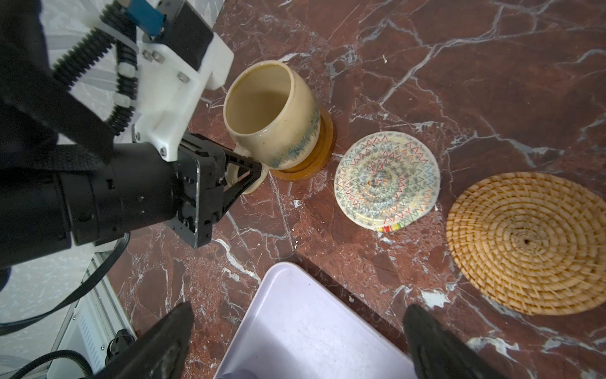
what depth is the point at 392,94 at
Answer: 0.254 meters from the camera.
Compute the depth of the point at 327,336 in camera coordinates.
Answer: I'd estimate 0.234 meters.
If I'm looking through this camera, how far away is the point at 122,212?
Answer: Approximately 0.130 meters.
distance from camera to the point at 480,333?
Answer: It's 0.181 meters away.
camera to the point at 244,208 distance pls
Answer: 0.328 meters or so.
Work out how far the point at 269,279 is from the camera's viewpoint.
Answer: I'd estimate 0.275 meters.
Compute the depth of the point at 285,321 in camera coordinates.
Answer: I'd estimate 0.261 meters.
